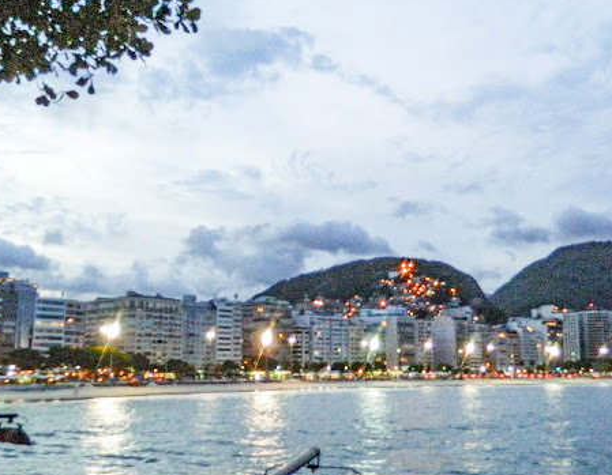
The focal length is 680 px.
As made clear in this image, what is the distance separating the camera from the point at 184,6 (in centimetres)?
643

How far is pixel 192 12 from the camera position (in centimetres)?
632

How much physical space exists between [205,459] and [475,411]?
4091 centimetres

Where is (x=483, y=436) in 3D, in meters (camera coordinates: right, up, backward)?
(9.51, -10.69, -36.19)

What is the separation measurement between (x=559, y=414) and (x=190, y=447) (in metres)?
39.4

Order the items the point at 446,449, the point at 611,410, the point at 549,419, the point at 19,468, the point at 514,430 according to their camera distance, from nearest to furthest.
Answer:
the point at 19,468 < the point at 446,449 < the point at 514,430 < the point at 549,419 < the point at 611,410

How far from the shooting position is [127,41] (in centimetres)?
679

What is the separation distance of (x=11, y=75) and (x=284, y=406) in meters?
63.7

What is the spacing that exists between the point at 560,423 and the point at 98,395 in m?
48.5

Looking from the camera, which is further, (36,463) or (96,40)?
(36,463)

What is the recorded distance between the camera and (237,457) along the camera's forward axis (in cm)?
2537

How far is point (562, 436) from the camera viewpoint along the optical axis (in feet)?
120

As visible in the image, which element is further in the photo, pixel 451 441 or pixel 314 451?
pixel 451 441

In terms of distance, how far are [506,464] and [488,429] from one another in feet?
56.1

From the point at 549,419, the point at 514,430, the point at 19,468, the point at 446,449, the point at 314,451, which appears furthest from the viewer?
the point at 549,419

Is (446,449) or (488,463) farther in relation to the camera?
(446,449)

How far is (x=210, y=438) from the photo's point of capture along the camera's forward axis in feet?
108

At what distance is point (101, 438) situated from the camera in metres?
31.5

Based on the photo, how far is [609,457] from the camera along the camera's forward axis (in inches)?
1075

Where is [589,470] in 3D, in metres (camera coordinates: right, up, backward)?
(9.90, -8.14, -23.48)

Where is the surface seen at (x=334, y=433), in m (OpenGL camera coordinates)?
(1.59, -10.92, -37.54)

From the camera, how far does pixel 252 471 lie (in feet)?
71.2

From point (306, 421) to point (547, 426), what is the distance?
52.1 ft
